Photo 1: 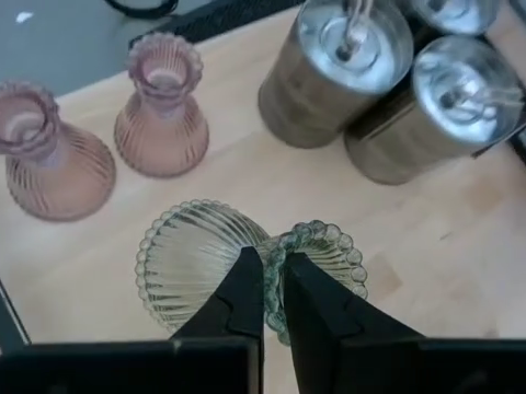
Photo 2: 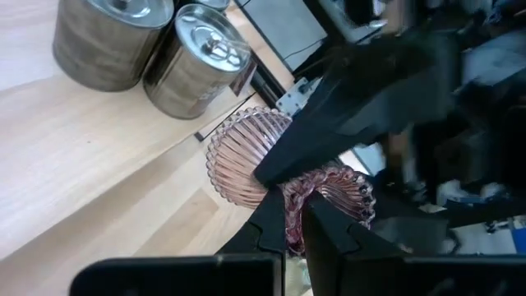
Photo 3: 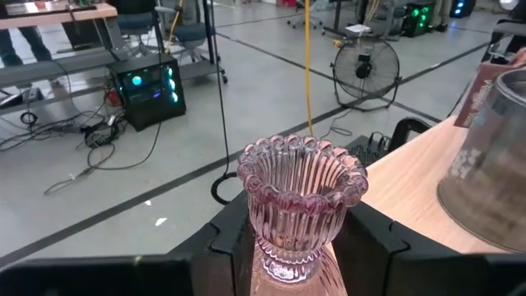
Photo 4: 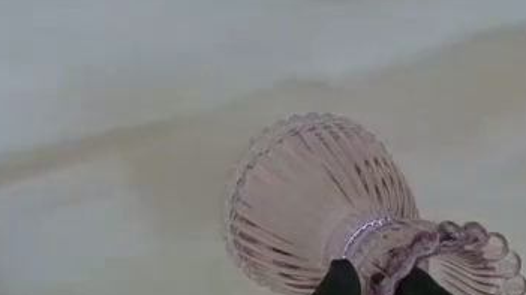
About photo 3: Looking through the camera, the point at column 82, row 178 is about 169.8 centimeters away.
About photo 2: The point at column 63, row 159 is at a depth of 20.7 centimeters.
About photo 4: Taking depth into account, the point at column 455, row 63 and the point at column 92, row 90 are 17.3 centimeters apart.
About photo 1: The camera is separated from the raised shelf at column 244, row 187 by 27.0 centimeters.
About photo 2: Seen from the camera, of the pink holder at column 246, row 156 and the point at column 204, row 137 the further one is the point at column 204, row 137.
